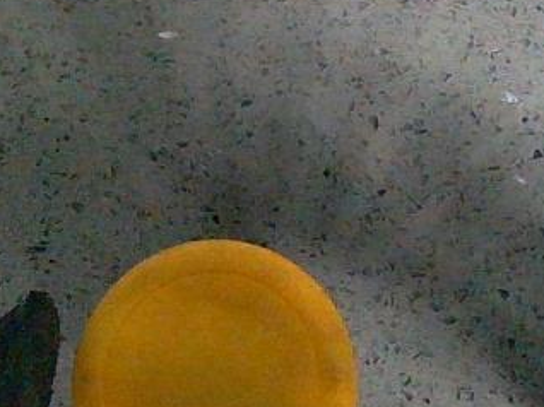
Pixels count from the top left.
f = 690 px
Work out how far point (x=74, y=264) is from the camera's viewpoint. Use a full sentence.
The distance between the lens and point (x=74, y=264) is 6.8 inches.
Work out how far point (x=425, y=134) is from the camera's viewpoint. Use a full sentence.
The distance between the lens and point (x=425, y=134) is 7.3 inches.
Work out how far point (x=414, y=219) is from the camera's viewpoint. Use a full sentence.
The distance between the lens and point (x=414, y=219) is 6.9 inches.
